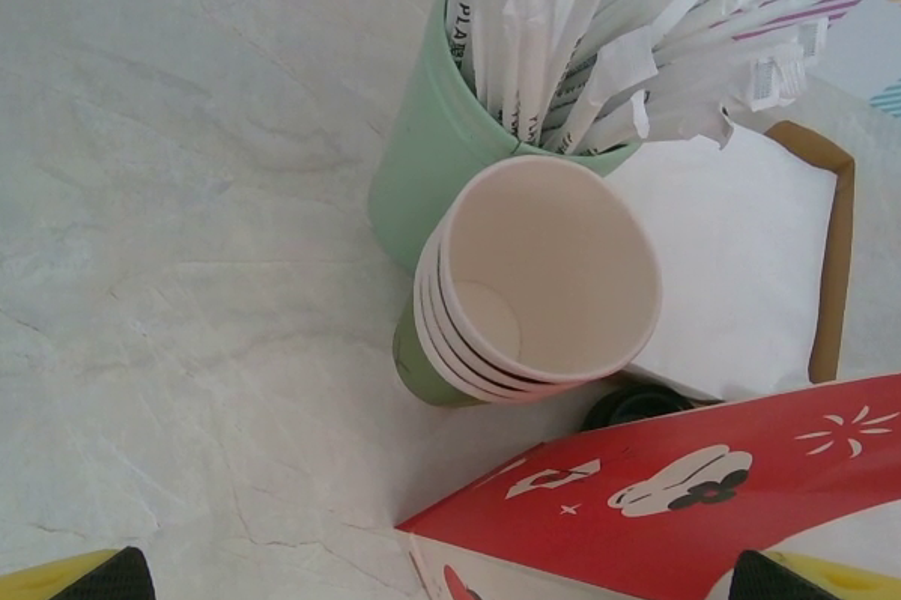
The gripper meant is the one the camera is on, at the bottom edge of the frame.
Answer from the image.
how much further forward from fingertips to the cup located at <442, 140>
Tell me briefly.
Answer:
20.0 centimetres more.
how much to move the arm left or right and up or down so it lines up with the cup located at <442, 140>
Tell me briefly.
Answer:
You'd go 0.2 centimetres to the right and 4.6 centimetres up.
